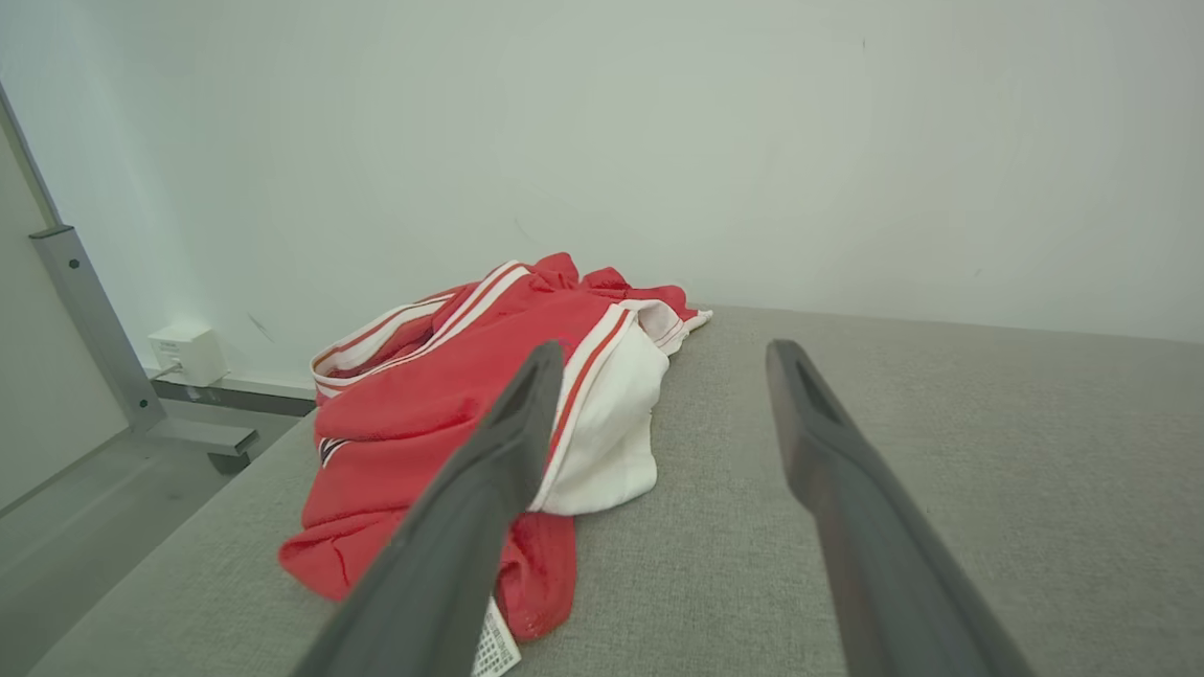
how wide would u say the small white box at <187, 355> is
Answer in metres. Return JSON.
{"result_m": 0.097}
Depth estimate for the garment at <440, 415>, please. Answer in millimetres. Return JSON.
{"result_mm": 232}
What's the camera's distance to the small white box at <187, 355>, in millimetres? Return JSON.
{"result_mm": 781}
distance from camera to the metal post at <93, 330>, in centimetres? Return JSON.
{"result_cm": 65.0}
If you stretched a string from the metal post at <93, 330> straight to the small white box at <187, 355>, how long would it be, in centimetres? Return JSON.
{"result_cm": 13.7}
